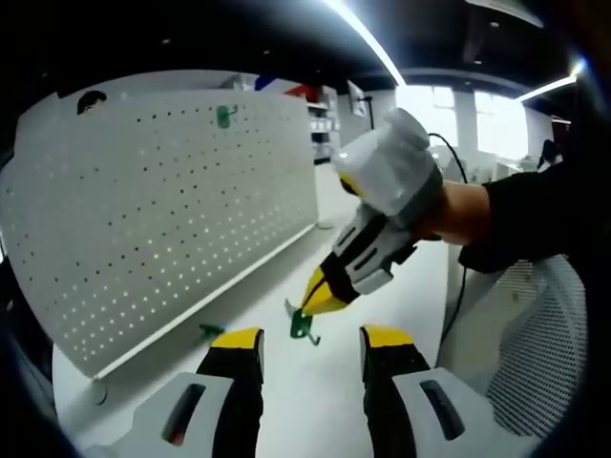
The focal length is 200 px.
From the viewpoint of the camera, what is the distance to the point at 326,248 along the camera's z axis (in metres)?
0.47

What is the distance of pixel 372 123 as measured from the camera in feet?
6.03

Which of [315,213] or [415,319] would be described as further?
[315,213]

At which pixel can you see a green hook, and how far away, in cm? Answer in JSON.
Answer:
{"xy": [304, 325], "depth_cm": 20.5}

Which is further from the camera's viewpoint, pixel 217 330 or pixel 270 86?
pixel 270 86

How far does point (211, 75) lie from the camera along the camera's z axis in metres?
2.15

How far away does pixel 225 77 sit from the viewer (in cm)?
234.9

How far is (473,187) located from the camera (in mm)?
138

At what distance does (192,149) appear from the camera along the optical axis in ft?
0.87

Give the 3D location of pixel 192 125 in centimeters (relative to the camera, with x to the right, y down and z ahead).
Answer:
(-18.6, -17.3, 25.3)

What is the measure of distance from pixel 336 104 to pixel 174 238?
16.509ft

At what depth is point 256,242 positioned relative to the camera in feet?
1.39

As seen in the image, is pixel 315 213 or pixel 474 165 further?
pixel 474 165

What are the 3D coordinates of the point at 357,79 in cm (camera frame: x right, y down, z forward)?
(123.4, -386.4, 392.8)

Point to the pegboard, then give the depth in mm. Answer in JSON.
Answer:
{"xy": [162, 210], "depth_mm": 246}

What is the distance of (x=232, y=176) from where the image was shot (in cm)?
34.3

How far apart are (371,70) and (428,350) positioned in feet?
17.15

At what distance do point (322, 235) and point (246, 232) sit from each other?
0.22 meters

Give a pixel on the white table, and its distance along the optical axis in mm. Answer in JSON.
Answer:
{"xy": [315, 401], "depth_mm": 168}

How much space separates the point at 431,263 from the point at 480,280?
0.382ft
